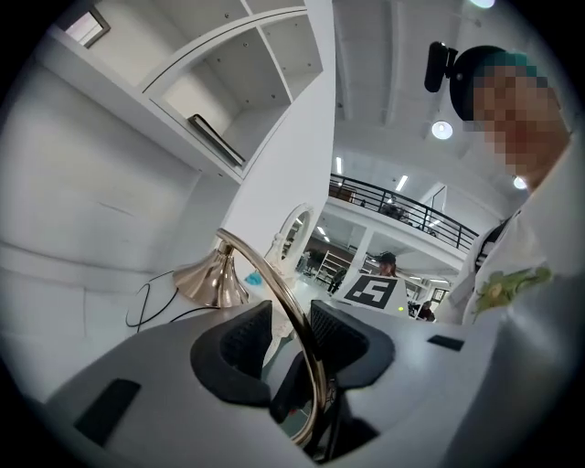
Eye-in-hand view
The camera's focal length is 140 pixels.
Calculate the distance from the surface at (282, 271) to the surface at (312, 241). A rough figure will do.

15 ft

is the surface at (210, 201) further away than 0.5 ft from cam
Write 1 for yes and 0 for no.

1

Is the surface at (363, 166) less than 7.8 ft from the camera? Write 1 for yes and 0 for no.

0

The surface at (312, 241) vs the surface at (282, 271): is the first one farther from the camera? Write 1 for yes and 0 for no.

1

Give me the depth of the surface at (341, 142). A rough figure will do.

15 ft

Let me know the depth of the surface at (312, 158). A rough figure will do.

4 ft

